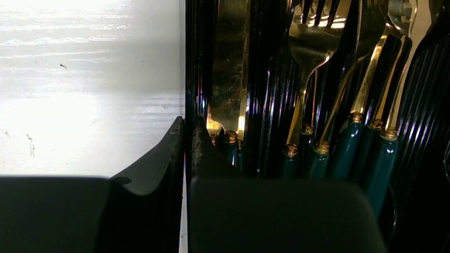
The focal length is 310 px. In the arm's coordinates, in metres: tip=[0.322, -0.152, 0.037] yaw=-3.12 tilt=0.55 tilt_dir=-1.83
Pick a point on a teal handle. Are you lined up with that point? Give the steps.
Teal handle: at (375, 185)
Going straight down, the gripper lands at: (184, 103)
Error right in the picture ≈ 0.102 m
Error up in the picture ≈ -0.041 m
Picture right, in the arm's axes = (cos(yaw), sin(yaw)) = (cos(-3.12), sin(-3.12)) = (-1.000, -0.022)
Picture up, in the arm's axes = (-sin(yaw), cos(yaw)) = (0.022, -1.000)
Move = error right · picture right + error up · picture up = 0.102 · (-1.000, -0.022) + (-0.041) · (0.022, -1.000) = (-0.103, 0.039) m
Target = tip + move = (0.322, -0.152) + (-0.103, 0.039) = (0.219, -0.113) m
Length of the move = √((-0.103)² + 0.039²) = 0.110 m
Lined up (within 0.02 m)? 0.110 ≥ 0.02, so no
